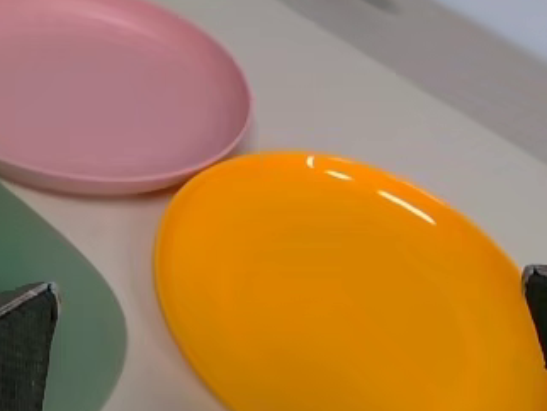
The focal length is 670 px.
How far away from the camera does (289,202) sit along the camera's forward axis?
36.7 cm

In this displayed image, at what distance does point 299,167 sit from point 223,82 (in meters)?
0.079

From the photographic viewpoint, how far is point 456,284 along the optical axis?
0.359 meters

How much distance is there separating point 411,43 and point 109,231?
370 mm

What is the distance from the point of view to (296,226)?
35.6 cm

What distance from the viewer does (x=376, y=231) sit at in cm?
37.3

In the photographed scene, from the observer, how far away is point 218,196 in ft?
1.134

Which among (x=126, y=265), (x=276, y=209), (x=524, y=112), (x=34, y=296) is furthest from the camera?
(x=524, y=112)

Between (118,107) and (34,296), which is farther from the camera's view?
(118,107)

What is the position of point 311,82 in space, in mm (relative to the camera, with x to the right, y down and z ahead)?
(26, -86, 483)

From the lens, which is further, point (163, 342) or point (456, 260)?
point (456, 260)

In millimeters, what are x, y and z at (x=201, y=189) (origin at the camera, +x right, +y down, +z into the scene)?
(-37, -8, 342)

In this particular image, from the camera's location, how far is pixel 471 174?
46.0cm

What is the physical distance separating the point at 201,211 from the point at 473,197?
19.4cm

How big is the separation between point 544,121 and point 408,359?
0.329 m

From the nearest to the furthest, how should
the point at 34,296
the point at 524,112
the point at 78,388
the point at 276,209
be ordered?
the point at 34,296
the point at 78,388
the point at 276,209
the point at 524,112

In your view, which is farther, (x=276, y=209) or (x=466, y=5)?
(x=466, y=5)

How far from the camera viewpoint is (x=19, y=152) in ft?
1.060

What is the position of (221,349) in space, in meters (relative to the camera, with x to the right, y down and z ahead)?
(-0.022, 0.060, 0.278)

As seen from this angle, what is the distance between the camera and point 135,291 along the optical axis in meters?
0.290

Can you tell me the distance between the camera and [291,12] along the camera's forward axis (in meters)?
0.561

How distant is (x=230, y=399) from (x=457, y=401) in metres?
0.107

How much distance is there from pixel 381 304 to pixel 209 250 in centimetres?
9.0
